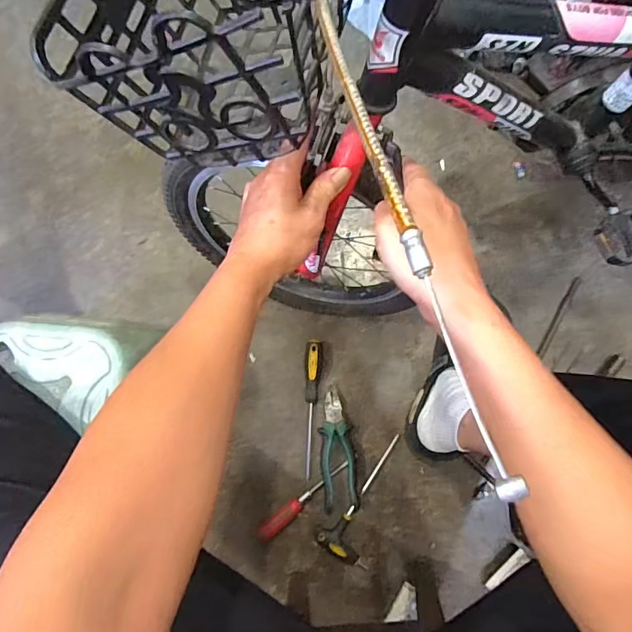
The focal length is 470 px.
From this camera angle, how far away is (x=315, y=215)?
0.397 m

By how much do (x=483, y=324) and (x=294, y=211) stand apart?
0.571 ft

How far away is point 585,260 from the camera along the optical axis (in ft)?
2.610

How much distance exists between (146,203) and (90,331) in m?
0.357

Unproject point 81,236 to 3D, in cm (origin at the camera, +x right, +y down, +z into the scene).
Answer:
(-43.5, -14.8, 87.9)

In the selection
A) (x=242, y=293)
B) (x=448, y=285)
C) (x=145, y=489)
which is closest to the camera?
(x=145, y=489)

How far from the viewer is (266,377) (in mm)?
782

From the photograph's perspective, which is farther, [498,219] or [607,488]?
[498,219]

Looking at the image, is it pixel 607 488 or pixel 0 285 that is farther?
pixel 0 285

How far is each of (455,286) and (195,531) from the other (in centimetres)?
22.0

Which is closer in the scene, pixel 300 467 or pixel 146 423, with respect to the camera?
pixel 146 423

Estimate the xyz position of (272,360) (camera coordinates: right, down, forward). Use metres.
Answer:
(-0.073, 0.074, 0.790)

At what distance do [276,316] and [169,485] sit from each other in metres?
0.564

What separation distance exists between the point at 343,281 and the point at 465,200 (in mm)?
287

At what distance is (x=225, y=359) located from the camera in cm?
32.4

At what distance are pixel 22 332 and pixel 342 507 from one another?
20.75 inches

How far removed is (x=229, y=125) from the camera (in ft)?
1.136

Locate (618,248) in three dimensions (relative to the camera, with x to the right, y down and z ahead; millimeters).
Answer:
(431, -96, 663)

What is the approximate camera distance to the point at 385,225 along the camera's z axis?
333 millimetres

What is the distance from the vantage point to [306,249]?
399 millimetres

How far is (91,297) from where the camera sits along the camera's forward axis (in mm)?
856

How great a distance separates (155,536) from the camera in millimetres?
245

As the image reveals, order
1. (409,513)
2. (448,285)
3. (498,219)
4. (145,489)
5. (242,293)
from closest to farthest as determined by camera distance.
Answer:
(145,489), (448,285), (242,293), (409,513), (498,219)
